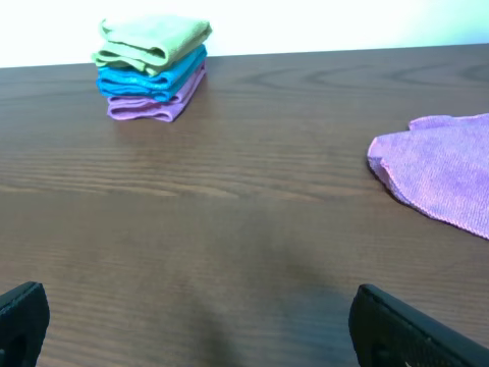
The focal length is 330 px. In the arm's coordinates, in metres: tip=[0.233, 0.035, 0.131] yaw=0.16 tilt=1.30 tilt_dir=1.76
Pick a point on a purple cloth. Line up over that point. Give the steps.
Purple cloth: at (445, 164)
Where the gripper would land: below the picture
Offset right in the picture ≈ 0.219 m
Offset up in the picture ≈ 0.190 m
Picture right, in the arm's axes = (cos(yaw), sin(yaw)) = (cos(0.16), sin(0.16)) = (0.987, 0.159)
Picture up, in the arm's axes = (-sin(yaw), cos(yaw)) = (-0.159, 0.987)
Move = offset right * picture right + offset up * picture up = 0.219 * (0.987, 0.159) + 0.190 * (-0.159, 0.987) = (0.186, 0.222) m
Goal = tip + move = (0.233, 0.035) + (0.186, 0.222) = (0.419, 0.257) m
Distance to move = sqrt(0.186^2 + 0.222^2) = 0.290 m
Lined up to begin with (within 0.02 m)? 0.290 >= 0.02, so no
